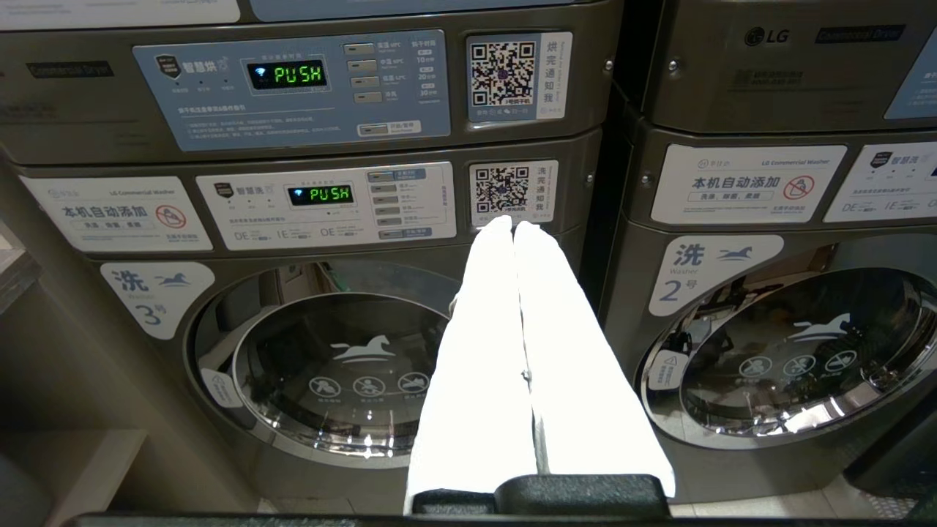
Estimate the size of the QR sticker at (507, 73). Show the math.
True span ≈ 6.3 cm
Edge pixels: (471, 73), (535, 73)
Apparent span = 535 − 471 = 64 px
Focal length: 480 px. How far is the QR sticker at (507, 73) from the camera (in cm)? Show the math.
Distance from the camera = focal length × true span / apparent span = 480 × 6.3 / 64 = 47.2 cm
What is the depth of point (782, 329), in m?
0.766
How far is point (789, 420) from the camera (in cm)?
93.7
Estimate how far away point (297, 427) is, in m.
0.884
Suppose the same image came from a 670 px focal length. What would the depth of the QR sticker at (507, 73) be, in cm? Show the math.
Distance from the camera = focal length × true span / apparent span = 670 × 6.3 / 64 = 66.0 cm
